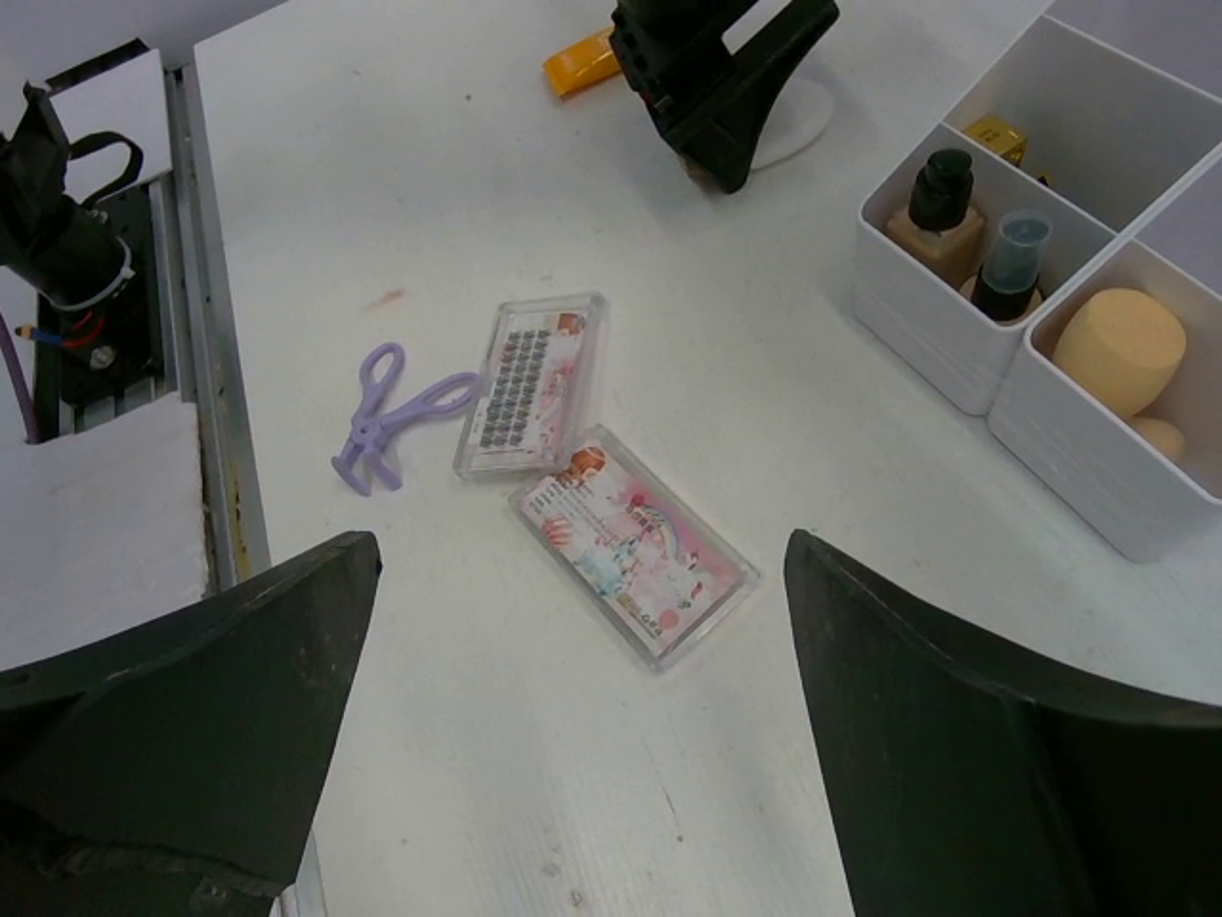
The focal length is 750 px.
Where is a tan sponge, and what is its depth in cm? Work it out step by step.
Location: (1117, 344)
Edge pixels: (1077, 310), (1168, 382)
Size in pixels = √((1168 − 1077)² + (382 − 310)²) = 116 px
Physical size ≈ 4.1 cm
Depth = focal length × physical size ÷ size in pixels = 750 × 4.1 ÷ 116 = 26.5 cm
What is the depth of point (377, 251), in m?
0.500
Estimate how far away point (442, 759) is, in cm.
33.8
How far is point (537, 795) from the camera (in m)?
0.322
